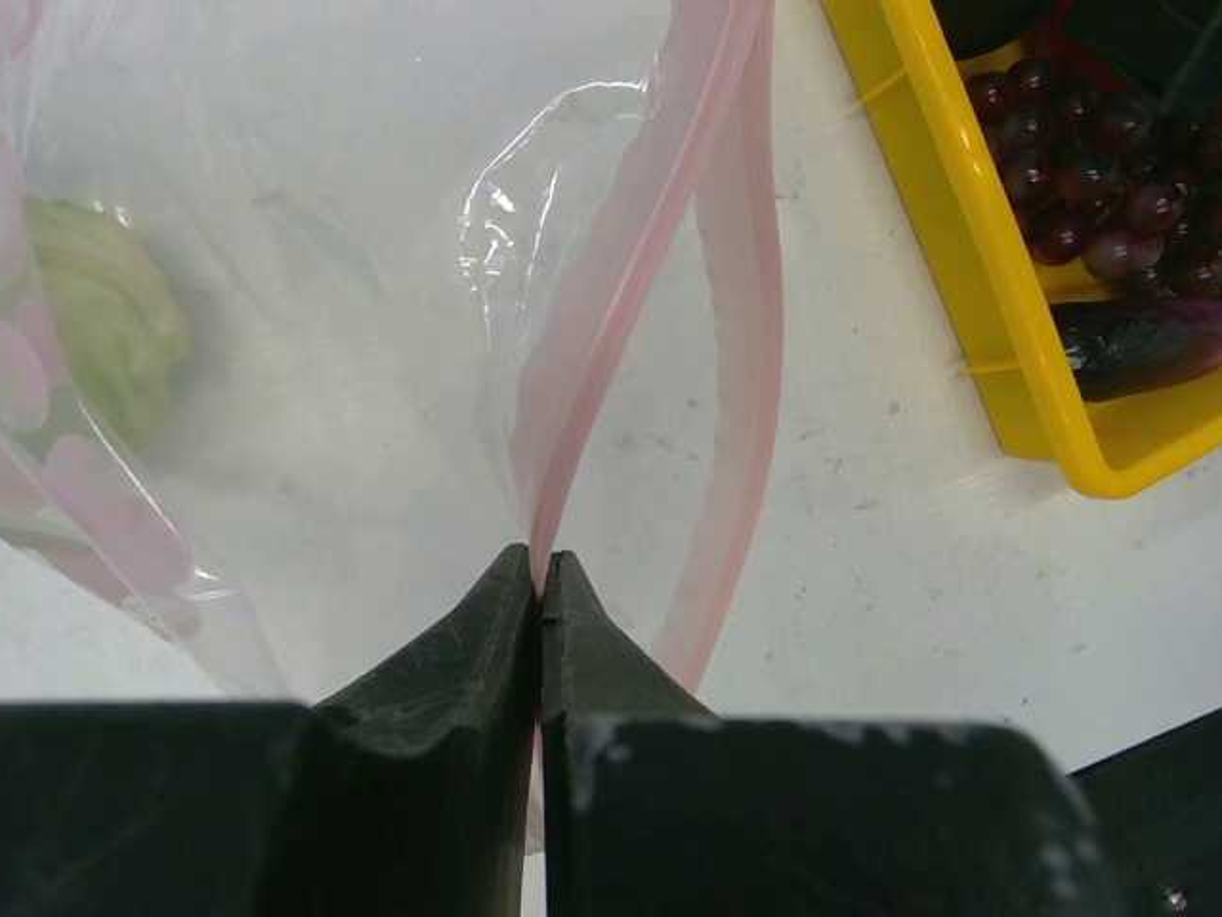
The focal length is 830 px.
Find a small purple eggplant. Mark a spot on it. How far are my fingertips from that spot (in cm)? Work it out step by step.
Where the fingertips would meet: pixel (543, 563), depth ~ 14.9 cm
Small purple eggplant: pixel (1146, 342), depth ~ 34.0 cm
Ahead = object depth - fingertip depth = 34.0 - 14.9 = 19.1 cm
Right of the fingertips ~ 24.4 cm
Down from the fingertips ~ -6.9 cm
Total distance = sqrt(ahead**2 + right**2 + down**2) = sqrt(19.1**2 + 24.4**2 + (-6.9)**2) = 31.7 cm
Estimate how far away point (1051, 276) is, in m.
0.363
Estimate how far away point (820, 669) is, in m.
0.365
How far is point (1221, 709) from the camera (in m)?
0.408
